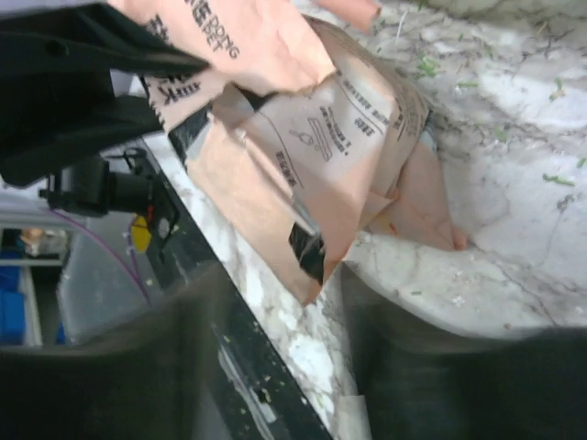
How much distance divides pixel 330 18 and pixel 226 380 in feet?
1.287

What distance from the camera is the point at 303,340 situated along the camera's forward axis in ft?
1.089

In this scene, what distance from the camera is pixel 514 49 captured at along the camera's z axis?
224 millimetres

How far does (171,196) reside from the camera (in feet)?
1.759

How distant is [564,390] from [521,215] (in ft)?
0.707

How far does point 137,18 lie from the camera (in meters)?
0.195

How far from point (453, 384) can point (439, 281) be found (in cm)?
21.5

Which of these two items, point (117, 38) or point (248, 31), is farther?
point (117, 38)

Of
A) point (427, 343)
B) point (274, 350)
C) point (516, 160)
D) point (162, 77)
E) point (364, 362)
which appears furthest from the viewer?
point (274, 350)

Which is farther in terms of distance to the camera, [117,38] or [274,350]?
[274,350]

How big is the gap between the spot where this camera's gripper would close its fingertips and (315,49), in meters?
0.100

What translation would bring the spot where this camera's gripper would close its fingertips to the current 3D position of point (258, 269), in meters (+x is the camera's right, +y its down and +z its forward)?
(-0.033, 0.032, 0.236)

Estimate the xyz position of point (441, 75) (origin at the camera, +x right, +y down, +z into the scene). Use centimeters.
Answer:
(10.4, -10.4, 25.6)

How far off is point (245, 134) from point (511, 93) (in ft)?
0.582

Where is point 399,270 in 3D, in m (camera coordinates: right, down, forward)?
(0.078, 0.037, 0.269)

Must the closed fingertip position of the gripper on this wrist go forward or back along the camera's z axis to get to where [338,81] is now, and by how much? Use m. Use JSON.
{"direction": "forward", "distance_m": 0.024}

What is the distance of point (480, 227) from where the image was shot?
0.231m

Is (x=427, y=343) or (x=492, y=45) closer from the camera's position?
(x=427, y=343)

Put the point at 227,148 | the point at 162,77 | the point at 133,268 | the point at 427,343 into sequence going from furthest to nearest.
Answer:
1. the point at 133,268
2. the point at 162,77
3. the point at 227,148
4. the point at 427,343

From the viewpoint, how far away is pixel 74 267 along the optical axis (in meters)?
0.879

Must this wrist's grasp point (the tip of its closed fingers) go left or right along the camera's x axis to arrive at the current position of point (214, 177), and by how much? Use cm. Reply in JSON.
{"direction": "left", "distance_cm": 2.9}

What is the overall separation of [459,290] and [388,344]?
0.634ft

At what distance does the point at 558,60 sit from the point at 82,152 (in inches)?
11.26

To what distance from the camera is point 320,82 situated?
16.9cm

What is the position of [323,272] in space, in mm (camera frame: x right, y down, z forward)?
(12, 21, 148)

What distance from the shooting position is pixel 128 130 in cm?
22.4

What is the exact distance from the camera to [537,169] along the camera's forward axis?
8.27 inches
